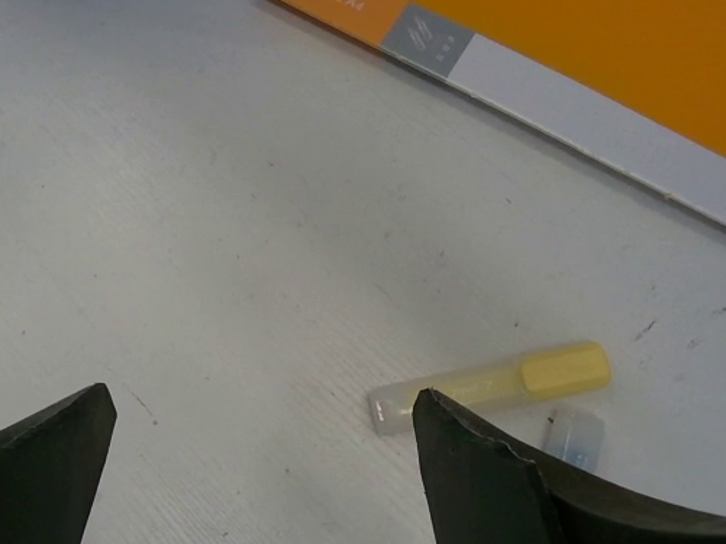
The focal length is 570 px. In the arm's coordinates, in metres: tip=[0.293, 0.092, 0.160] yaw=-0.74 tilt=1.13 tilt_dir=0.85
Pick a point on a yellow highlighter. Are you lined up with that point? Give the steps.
Yellow highlighter: at (567, 370)
Where the gripper would land if it went straight down: (286, 439)
Error right in the picture ≈ 0.135 m
Error up in the picture ≈ 0.031 m
Picture right, in the arm's axes = (cos(yaw), sin(yaw)) = (cos(-0.74), sin(-0.74)) = (0.738, -0.674)
Picture up, in the arm's axes = (-sin(yaw), cos(yaw)) = (0.674, 0.738)
Move = error right · picture right + error up · picture up = 0.135 · (0.738, -0.674) + 0.031 · (0.674, 0.738) = (0.121, -0.068) m
New position = tip + move = (0.293, 0.092) + (0.121, -0.068) = (0.414, 0.024) m
Distance to move = √(0.121² + (-0.068)²) = 0.139 m
Lined up (within 0.02 m)? 0.139 ≥ 0.02, so no
